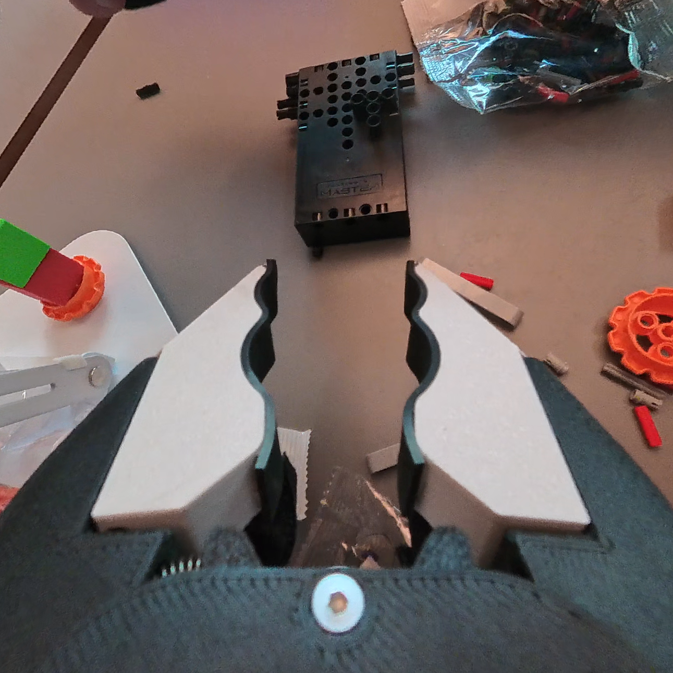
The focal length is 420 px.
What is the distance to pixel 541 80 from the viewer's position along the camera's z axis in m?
0.208

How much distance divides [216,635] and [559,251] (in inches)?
8.10

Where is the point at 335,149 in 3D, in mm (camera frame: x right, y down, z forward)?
(0, -99, 214)

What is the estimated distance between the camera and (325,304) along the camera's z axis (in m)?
0.218

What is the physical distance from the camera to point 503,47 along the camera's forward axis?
222 mm

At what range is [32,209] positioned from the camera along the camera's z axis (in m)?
0.286

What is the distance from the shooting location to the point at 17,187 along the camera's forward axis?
0.967 feet

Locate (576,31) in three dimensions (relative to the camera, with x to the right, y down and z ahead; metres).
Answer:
(0.131, -0.168, 0.217)

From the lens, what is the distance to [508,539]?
0.062m

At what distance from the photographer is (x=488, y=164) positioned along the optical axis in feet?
0.716

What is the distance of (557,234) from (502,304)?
48 millimetres

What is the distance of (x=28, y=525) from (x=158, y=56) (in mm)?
346

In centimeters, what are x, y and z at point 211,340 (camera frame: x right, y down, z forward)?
(-2.9, 0.0, 9.8)

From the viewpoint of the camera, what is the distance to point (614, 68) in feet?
0.676

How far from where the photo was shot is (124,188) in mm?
272

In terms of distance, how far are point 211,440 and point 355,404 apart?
0.428 feet
